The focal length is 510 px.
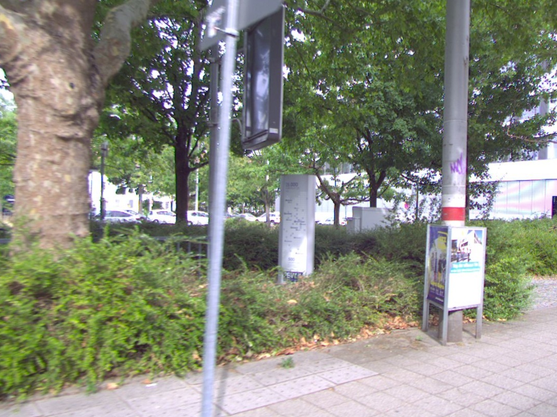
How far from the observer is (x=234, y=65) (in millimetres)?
2446

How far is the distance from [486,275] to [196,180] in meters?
48.3

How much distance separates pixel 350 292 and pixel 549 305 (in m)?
4.27

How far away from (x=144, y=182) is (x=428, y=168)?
3632 centimetres

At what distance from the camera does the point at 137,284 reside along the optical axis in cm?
457

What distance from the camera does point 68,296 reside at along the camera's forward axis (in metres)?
3.98

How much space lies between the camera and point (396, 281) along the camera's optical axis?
639 centimetres

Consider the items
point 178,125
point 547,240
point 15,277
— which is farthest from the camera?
point 178,125

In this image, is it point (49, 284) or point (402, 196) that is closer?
point (49, 284)

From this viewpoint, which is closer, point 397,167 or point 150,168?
point 397,167

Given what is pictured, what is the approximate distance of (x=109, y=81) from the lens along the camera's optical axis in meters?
5.31

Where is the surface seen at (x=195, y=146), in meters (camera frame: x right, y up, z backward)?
(-2.55, 1.86, -16.49)

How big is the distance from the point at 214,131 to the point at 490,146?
2360 cm

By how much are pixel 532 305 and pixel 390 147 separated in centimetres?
1196

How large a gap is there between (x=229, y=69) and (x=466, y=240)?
3959 millimetres

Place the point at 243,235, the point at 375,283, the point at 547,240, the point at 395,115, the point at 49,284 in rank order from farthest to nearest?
1. the point at 395,115
2. the point at 547,240
3. the point at 243,235
4. the point at 375,283
5. the point at 49,284

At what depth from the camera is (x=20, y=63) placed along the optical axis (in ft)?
14.2

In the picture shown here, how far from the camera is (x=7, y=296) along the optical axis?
3.74m

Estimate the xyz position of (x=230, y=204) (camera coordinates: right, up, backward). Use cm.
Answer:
(-22, 2, -243)

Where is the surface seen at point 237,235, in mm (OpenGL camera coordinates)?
(-958, -617, -12532)

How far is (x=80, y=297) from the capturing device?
13.2 feet

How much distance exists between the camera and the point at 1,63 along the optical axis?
4304 millimetres

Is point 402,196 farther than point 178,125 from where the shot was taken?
No
